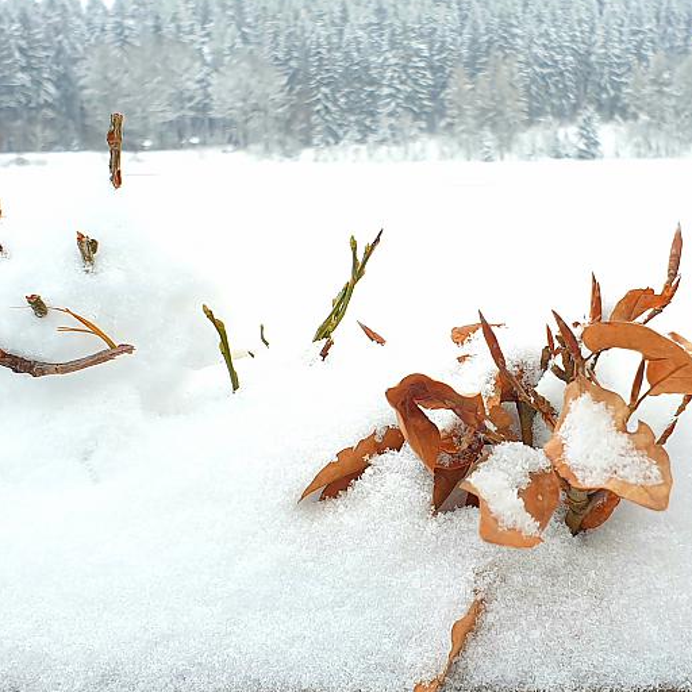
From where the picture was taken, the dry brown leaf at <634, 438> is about 36.1 centimetres away.
